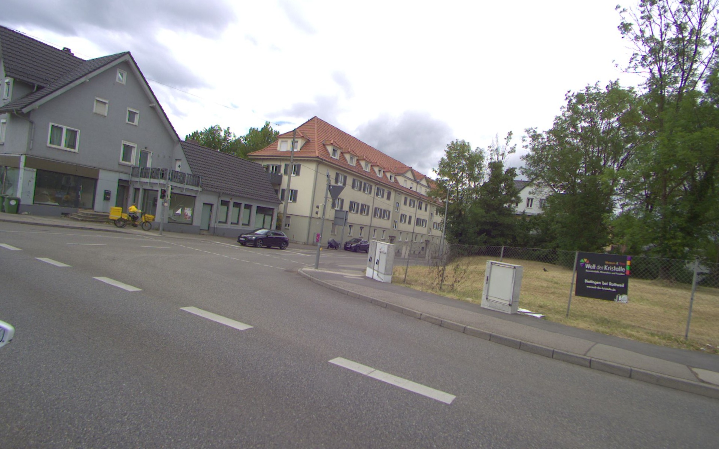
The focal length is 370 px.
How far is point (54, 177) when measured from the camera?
2972 centimetres

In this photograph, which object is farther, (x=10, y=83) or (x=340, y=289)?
(x=10, y=83)

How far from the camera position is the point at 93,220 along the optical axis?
24.9 m

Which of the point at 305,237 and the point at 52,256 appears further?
the point at 305,237

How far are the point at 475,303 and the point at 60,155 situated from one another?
27988 millimetres

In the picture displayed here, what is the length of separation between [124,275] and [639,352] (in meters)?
10.2

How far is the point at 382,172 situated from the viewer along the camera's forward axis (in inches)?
2172

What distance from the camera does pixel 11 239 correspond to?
12.3m

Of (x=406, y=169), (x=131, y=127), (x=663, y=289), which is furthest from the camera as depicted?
(x=406, y=169)

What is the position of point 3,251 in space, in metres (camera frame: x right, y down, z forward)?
(-9.35, 0.43, 9.66)

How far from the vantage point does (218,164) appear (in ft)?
107

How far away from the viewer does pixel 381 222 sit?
5546cm

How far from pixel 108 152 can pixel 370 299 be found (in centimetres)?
2684

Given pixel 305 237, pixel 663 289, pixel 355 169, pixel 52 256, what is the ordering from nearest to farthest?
pixel 52 256 → pixel 663 289 → pixel 305 237 → pixel 355 169

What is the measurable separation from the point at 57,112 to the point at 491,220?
35800mm

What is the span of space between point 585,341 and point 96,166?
30.8 metres

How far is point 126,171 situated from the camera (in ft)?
91.8

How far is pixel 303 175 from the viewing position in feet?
135

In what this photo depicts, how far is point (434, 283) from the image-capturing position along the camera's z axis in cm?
1245

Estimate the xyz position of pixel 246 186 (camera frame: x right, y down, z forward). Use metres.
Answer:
(-10.54, -4.21, 33.90)

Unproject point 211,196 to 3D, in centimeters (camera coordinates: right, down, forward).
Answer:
(-1208, -297, 2976)

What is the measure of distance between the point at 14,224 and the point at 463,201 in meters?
32.0
